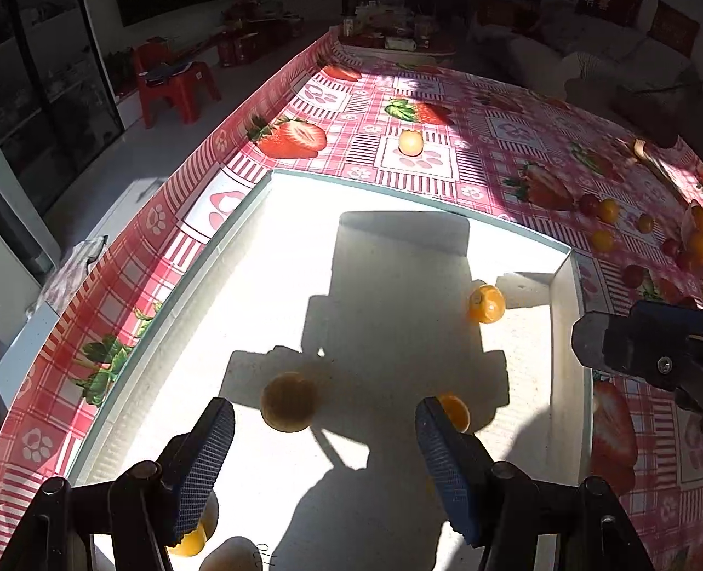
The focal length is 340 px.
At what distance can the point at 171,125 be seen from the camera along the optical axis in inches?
63.73

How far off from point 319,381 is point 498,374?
9.5 centimetres

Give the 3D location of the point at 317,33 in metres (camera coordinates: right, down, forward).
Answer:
(-0.341, -3.167, 3.353)

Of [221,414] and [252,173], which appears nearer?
[221,414]

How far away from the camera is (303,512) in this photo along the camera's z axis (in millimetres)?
118

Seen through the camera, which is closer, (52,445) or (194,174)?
(52,445)

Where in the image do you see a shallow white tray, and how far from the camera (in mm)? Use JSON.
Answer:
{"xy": [234, 226], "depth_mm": 190}

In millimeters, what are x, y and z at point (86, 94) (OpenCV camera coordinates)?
(-1364, -1077, 1167)

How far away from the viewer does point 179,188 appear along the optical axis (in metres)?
0.198

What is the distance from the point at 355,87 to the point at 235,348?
411mm

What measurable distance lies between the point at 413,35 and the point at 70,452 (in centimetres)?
203.0

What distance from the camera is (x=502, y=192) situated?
0.897ft

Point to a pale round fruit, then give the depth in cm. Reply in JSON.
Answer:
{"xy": [410, 142], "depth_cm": 28.8}

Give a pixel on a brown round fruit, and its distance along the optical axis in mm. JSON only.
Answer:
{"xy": [290, 402], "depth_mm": 132}

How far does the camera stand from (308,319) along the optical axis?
0.179 m

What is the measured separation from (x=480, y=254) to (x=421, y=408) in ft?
0.447

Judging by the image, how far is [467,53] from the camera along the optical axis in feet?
8.601

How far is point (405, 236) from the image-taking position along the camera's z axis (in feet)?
0.717

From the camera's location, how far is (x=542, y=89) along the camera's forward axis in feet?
4.661

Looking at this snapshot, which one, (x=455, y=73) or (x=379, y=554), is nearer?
(x=379, y=554)
